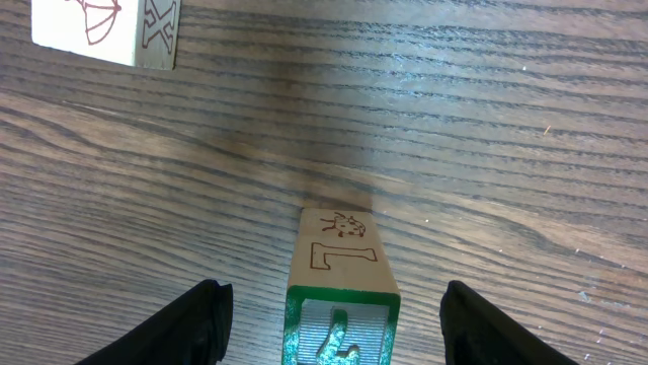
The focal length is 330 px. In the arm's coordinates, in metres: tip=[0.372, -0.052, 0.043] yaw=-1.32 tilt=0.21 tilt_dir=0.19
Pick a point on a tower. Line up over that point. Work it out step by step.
Tower: at (339, 268)
Spot straight below the gripper: (322, 299)
Gap right in the image ~ 0.004 m
Gap up in the image ~ 0.009 m
Image right, in the arm's axes = (cos(yaw), sin(yaw)) = (cos(-1.32), sin(-1.32)) = (0.248, -0.969)
Image up, in the arm's axes = (-sin(yaw), cos(yaw)) = (0.969, 0.248)
Move = gap right * image right + gap up * image up = 0.004 * (0.248, -0.969) + 0.009 * (0.969, 0.248) = (0.010, -0.002) m
New position = tip + move = (0.372, -0.052) + (0.010, -0.002) = (0.382, -0.054) m
Length of the move = sqrt(0.010**2 + (-0.002)**2) = 0.010 m
Lined up to begin with (within 0.02 m)? 0.010 < 0.02, so yes
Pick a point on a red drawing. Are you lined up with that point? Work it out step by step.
Red drawing: at (106, 31)
Spot straight below the gripper: (322, 299)
Gap right in the image ~ -0.063 m
Gap up in the image ~ 0.074 m
Image right, in the arm's axes = (cos(yaw), sin(yaw)) = (cos(-1.32), sin(-1.32)) = (0.248, -0.969)
Image up, in the arm's axes = (-sin(yaw), cos(yaw)) = (0.969, 0.248)
Move = gap right * image right + gap up * image up = -0.063 * (0.248, -0.969) + 0.074 * (0.969, 0.248) = (0.056, 0.079) m
New position = tip + move = (0.372, -0.052) + (0.056, 0.079) = (0.428, 0.027) m
Length of the move = sqrt(0.056**2 + 0.079**2) = 0.097 m
Lined up (within 0.02 m)? 0.097 >= 0.02, so no
